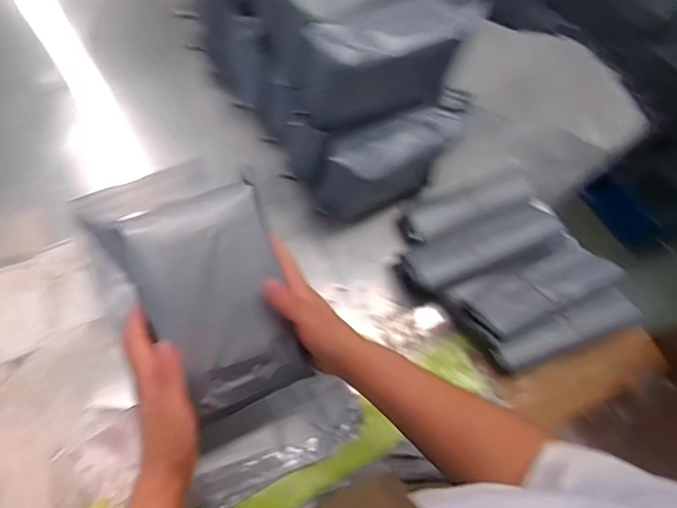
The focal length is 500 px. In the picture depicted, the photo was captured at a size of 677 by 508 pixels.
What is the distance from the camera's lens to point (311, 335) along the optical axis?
445mm

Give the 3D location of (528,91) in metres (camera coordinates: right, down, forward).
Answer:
(0.349, -0.304, 0.970)

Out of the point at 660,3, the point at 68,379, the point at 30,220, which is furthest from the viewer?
the point at 660,3

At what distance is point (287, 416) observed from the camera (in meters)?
0.59

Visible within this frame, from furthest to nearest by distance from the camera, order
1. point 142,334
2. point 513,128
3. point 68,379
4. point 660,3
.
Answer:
point 660,3 > point 513,128 > point 68,379 > point 142,334

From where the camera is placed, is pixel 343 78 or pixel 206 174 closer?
pixel 343 78

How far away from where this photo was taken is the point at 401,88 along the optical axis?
63.1 cm

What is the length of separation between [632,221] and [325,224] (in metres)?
0.95

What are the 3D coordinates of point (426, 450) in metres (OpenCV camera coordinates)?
(0.076, 0.174, 0.460)

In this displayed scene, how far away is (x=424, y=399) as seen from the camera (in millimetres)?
455

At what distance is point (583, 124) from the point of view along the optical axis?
0.92 meters

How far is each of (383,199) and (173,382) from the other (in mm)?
409

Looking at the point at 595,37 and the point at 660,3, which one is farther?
the point at 595,37

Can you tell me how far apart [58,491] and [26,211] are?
1.237ft

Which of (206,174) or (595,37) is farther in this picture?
(595,37)

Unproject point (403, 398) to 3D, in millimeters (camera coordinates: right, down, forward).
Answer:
(56, 128, 456)

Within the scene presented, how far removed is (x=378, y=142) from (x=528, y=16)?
88.2 cm

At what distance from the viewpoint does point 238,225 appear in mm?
437

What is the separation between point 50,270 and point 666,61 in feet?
4.03

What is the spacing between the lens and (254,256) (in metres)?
0.45

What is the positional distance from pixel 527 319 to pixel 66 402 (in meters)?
0.56

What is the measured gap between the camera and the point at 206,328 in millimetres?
428

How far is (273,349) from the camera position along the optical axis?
1.484ft
